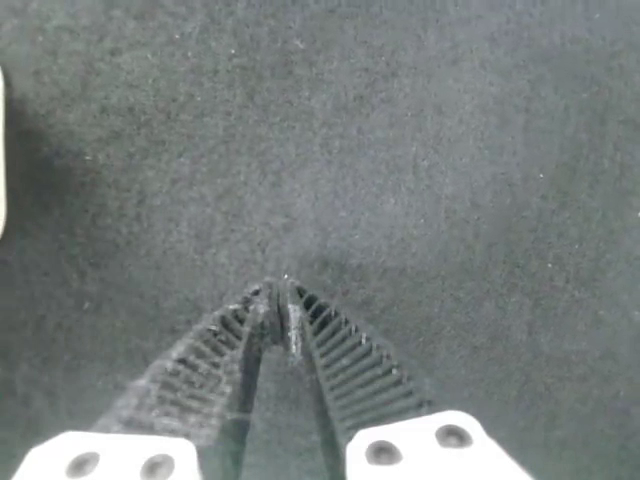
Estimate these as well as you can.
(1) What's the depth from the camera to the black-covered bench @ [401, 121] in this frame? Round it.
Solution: Close to 14 cm.
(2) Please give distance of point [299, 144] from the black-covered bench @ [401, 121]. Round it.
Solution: I get 3 cm.
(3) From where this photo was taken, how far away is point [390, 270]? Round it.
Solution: The camera is 14 cm from point [390, 270].
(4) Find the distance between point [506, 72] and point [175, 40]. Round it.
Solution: Roughly 10 cm.
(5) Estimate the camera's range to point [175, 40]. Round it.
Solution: Depth: 14 cm.
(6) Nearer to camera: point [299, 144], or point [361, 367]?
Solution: Point [361, 367] is closer to the camera.
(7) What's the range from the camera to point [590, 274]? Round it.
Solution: About 15 cm from the camera.
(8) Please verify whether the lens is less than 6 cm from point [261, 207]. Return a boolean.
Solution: false
